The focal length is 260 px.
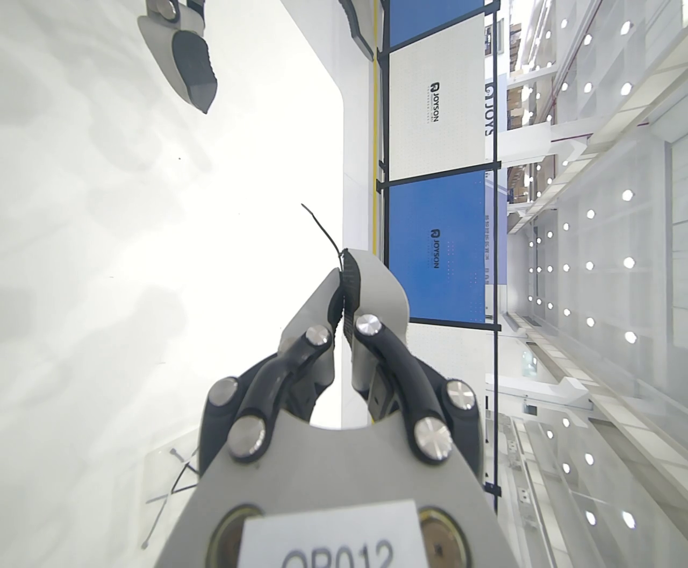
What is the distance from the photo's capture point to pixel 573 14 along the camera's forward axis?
16.353ft

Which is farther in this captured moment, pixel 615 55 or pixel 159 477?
pixel 615 55

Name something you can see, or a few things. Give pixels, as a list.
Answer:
- zip tie (323, 230)

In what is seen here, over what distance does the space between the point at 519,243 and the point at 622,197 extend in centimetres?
214.5

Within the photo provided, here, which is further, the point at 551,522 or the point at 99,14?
the point at 551,522

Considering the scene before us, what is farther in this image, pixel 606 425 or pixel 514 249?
pixel 514 249

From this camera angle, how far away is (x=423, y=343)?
230.7 centimetres

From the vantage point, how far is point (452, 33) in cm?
229.7

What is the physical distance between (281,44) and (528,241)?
762.4cm

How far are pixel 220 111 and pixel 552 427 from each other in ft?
23.980

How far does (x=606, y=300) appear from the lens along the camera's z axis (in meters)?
4.741

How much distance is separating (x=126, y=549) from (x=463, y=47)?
337.0 cm

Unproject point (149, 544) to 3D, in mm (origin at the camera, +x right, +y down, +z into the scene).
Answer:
(-203, 277, 241)

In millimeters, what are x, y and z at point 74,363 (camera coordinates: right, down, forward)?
(-225, 75, 197)

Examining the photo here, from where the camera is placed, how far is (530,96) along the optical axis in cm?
602.7

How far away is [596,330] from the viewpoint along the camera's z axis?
5034 mm

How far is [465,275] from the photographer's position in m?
2.191

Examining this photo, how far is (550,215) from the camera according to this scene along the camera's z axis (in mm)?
6047
